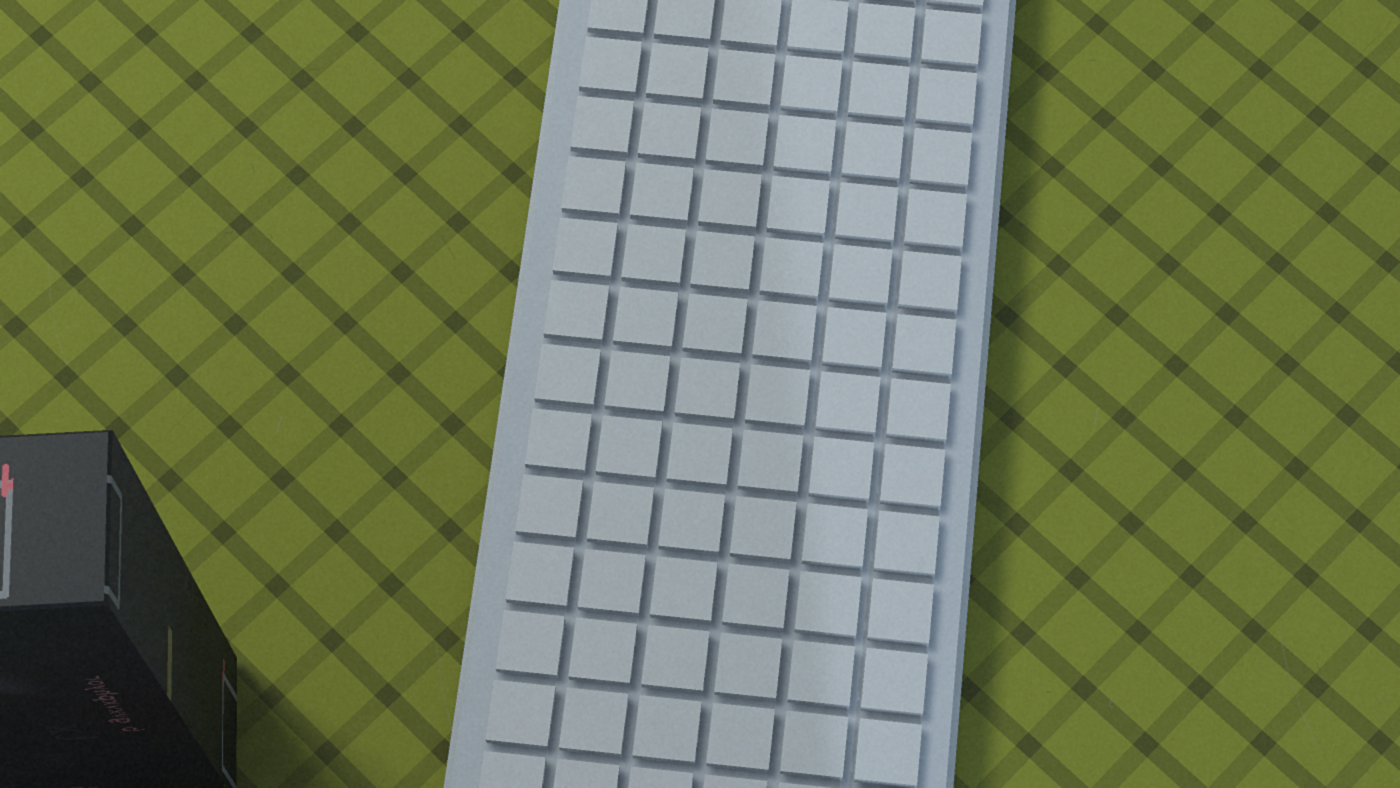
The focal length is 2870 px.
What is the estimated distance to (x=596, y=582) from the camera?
753 mm

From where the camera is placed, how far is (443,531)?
77.8 cm

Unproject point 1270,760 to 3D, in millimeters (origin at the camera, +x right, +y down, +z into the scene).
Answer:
(149, 96, 753)

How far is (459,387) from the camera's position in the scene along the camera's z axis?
31.26 inches

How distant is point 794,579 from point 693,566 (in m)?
0.027

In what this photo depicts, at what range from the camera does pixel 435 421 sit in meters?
0.790

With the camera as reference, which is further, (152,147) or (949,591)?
(152,147)

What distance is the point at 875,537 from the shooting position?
0.760m

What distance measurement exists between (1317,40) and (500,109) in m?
0.237

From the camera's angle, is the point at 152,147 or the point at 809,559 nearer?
the point at 809,559

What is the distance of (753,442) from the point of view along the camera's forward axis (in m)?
0.767

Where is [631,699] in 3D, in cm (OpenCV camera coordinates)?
(-1.8, 7.9, 74.4)

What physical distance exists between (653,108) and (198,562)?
178 mm

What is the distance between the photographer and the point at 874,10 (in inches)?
32.13

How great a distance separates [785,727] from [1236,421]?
0.512 ft

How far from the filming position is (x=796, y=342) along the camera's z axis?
77.8 cm

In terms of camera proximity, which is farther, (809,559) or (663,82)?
(663,82)

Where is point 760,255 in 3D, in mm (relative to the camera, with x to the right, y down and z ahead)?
(17, -38, 791)

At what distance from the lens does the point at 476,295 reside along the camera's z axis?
2.639 feet

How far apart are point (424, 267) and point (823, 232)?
11.3 cm

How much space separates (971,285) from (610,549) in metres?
0.124
